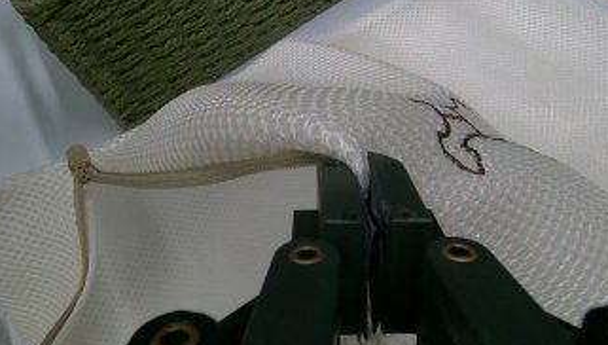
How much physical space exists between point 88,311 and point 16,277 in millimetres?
41

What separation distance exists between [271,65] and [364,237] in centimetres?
27.0

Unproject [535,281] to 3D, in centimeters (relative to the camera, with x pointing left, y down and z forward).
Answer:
(-9.1, 4.3, 15.9)

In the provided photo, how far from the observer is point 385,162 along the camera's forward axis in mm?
104

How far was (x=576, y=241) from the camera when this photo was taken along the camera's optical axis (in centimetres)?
16.7

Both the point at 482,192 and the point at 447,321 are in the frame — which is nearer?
the point at 447,321

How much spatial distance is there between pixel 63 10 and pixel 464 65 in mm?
274

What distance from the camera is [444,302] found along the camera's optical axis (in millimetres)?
63

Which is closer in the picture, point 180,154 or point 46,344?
point 180,154

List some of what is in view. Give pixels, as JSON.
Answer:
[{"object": "small dark-red embroidered squiggle", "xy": [453, 131]}, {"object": "cream mesh bag", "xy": [584, 72]}]

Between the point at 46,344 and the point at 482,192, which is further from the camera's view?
the point at 46,344

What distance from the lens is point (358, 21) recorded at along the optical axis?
345 millimetres

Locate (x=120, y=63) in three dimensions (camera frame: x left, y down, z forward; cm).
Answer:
(12.7, -7.6, 28.8)

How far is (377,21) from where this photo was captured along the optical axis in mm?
341

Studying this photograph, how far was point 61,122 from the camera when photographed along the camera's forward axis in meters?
0.354

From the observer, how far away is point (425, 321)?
7.3cm

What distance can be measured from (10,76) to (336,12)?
310mm

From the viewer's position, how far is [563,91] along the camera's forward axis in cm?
28.3
